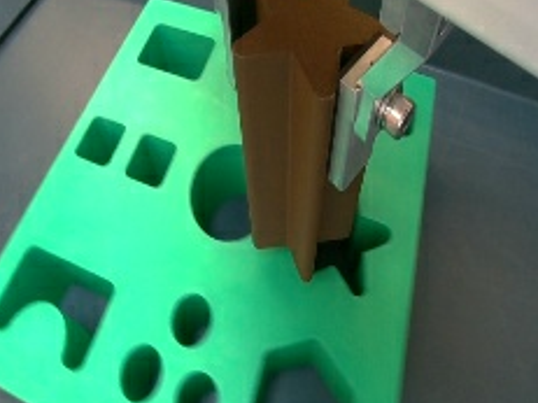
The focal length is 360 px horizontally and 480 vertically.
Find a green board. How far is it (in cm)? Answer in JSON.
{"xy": [124, 306], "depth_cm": 19.6}
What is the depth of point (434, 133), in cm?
29.6
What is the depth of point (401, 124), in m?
0.101
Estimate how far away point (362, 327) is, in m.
0.188
